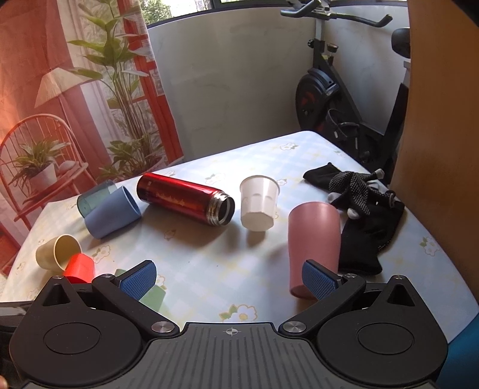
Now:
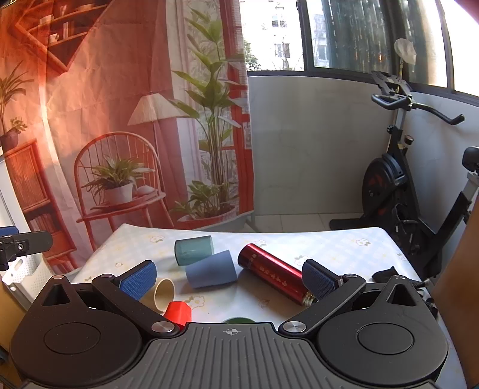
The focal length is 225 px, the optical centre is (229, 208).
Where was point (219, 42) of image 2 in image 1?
[112, 2]
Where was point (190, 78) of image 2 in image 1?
[86, 43]
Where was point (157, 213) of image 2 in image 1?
[84, 186]
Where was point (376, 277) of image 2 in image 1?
[308, 177]
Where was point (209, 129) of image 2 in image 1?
[115, 86]
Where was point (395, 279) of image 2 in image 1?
on the gripper
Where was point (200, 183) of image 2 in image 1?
[119, 142]
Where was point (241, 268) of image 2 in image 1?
[146, 204]
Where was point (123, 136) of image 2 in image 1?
[33, 120]
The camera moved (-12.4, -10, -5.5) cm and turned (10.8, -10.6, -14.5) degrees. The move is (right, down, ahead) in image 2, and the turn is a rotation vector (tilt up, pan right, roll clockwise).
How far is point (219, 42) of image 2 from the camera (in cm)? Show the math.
Same point in image 1: (112, 2)
Lens distortion: too large to triangulate
Estimated depth ≈ 87.0 cm
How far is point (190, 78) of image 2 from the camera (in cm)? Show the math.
Same point in image 1: (86, 43)
Lens distortion: too large to triangulate
Estimated depth ≈ 89.6 cm
